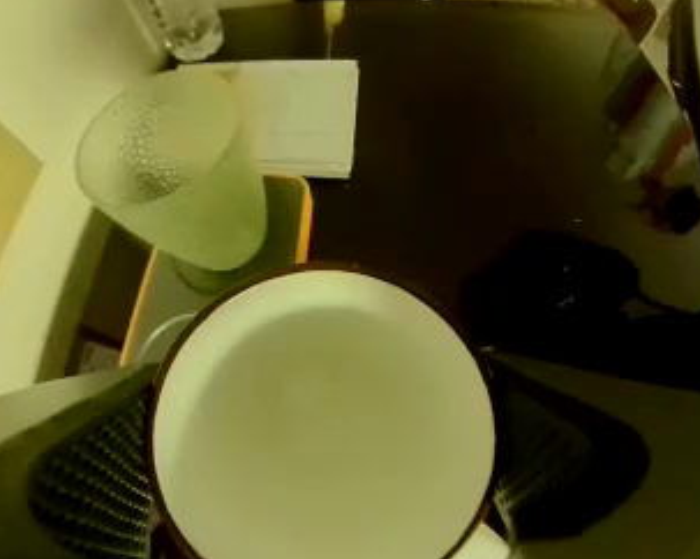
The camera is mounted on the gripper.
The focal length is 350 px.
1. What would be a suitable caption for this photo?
A gripper holds a round white vessel with a dark rim over a dark surface, near a textured glass and a tray.
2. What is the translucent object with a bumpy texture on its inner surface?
It is a drinking glass.
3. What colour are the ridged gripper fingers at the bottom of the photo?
The ridged gripper fingers are black.
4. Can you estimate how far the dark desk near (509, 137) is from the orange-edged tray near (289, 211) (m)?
0.183 m
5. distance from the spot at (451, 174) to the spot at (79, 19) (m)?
0.326 m
